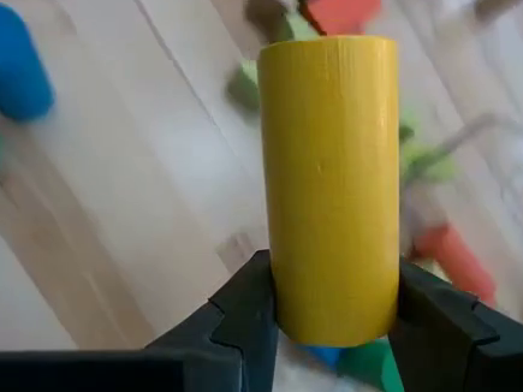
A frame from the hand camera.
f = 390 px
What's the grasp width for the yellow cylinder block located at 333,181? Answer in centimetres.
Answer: 2.8
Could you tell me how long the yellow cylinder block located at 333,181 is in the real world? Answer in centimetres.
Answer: 6.2
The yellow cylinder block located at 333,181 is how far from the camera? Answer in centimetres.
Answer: 7.7
